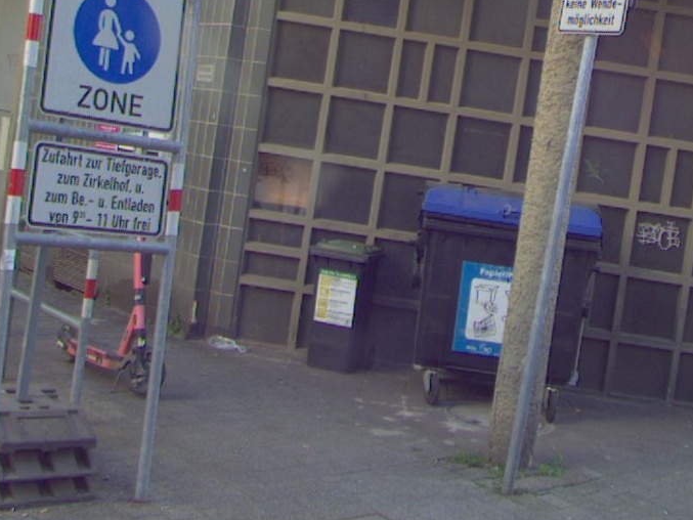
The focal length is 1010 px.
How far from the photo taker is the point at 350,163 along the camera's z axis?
789 cm

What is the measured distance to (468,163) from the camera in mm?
7858

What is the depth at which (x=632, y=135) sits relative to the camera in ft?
25.2

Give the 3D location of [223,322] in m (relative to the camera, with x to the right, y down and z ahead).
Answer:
(-0.94, 0.47, 8.04)

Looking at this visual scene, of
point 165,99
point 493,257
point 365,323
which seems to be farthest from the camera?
point 365,323

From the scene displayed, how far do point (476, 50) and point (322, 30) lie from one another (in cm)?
121

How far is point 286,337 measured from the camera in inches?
318

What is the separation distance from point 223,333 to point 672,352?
3.52 meters

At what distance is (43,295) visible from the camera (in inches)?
365

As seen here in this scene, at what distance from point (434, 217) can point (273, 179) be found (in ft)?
5.87

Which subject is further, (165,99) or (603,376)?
(603,376)

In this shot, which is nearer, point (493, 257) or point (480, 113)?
point (493, 257)

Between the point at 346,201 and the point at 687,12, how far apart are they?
9.88 ft

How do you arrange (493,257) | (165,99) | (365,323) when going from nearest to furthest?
1. (165,99)
2. (493,257)
3. (365,323)

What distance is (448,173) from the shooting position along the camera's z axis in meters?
7.84

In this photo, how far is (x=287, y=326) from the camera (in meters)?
8.05

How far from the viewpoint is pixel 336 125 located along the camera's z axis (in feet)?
26.0

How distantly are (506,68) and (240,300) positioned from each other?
273cm

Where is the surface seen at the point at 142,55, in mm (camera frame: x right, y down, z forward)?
(-821, -803, 4145)

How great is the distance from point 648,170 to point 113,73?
4.90 m

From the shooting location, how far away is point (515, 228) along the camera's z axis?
22.1ft

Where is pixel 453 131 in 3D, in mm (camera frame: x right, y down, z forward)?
(853, -966, 7803)
